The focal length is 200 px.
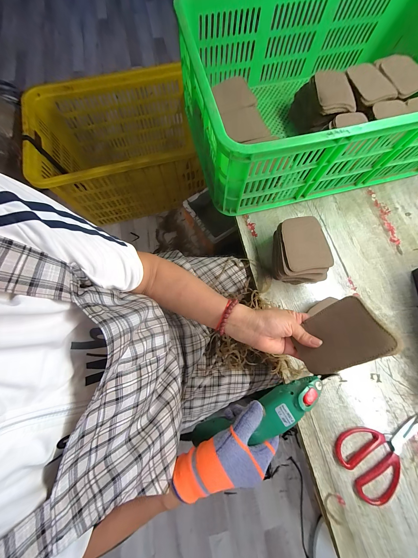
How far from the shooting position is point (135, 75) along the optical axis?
930 millimetres

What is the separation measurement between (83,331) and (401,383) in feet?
1.926

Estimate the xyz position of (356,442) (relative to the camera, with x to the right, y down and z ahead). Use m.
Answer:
(0.280, 0.309, 0.380)

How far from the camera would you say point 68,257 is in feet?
0.637

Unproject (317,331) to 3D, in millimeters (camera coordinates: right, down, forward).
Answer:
(173, 84, 320)

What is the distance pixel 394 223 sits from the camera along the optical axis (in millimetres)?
517

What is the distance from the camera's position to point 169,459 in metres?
0.250

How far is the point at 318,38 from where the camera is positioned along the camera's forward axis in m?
0.563

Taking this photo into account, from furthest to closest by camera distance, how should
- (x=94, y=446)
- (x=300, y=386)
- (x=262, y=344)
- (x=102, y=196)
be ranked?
(x=102, y=196) → (x=262, y=344) → (x=300, y=386) → (x=94, y=446)

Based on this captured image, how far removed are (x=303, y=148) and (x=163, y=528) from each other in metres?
1.290

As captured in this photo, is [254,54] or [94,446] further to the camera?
[254,54]

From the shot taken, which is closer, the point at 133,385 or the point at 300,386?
the point at 133,385

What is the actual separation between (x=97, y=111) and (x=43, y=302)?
1283 millimetres

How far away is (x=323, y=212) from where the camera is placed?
1.704ft

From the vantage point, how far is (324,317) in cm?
32.0

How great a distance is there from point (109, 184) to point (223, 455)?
3.152 ft

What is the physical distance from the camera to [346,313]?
30.1 cm

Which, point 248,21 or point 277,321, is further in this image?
point 248,21

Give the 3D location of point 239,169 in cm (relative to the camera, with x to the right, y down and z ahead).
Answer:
(5.6, -19.7, 36.3)

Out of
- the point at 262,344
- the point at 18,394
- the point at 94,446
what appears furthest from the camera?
the point at 262,344

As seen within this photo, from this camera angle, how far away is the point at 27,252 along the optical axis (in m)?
0.158

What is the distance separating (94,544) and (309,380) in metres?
0.346

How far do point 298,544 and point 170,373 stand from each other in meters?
1.042
